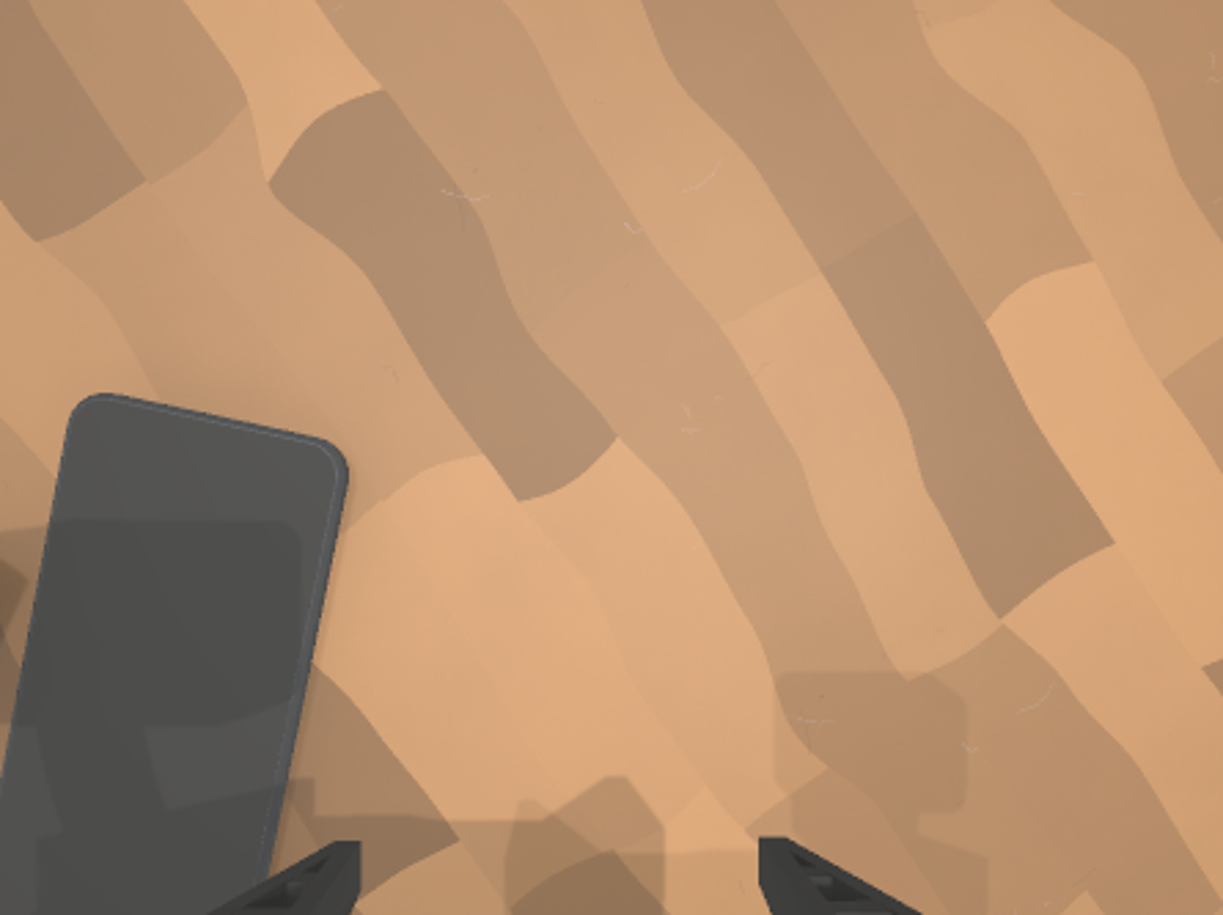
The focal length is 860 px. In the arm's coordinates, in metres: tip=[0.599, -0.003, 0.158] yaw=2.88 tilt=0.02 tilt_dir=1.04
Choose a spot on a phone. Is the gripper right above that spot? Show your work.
Phone: at (158, 677)
Where the gripper would land: (564, 707)
Error right in the picture ≈ -0.111 m
Error up in the picture ≈ 0.012 m
Picture right, in the arm's axes = (cos(yaw), sin(yaw)) = (cos(2.88), sin(2.88)) = (-0.966, 0.259)
Picture up, in the arm's axes = (-sin(yaw), cos(yaw)) = (-0.259, -0.966)
Move = error right × picture right + error up × picture up = -0.111 × (-0.966, 0.259) + 0.012 × (-0.259, -0.966) = (0.104, -0.040) m
New position = tip + move = (0.599, -0.003) + (0.104, -0.040) = (0.703, -0.043) m
Length of the move = √(0.104² + (-0.040)²) = 0.111 m
Lined up (within 0.02 m)? 0.111 ≥ 0.02, so no
